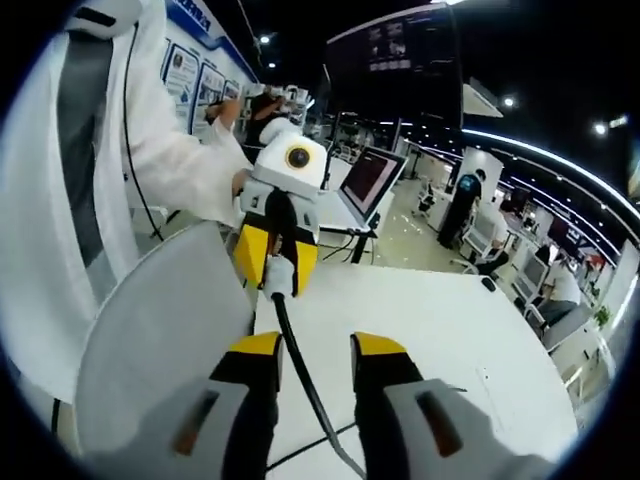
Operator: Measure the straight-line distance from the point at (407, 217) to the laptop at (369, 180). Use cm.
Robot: 387 cm
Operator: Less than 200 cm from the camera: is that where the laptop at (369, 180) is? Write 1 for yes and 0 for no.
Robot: 1
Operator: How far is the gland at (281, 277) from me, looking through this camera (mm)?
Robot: 138 mm
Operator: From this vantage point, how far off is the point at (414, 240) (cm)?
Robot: 314 cm
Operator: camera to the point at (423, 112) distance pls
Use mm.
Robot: 426 mm
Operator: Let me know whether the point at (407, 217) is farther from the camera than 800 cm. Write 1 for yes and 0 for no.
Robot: 0
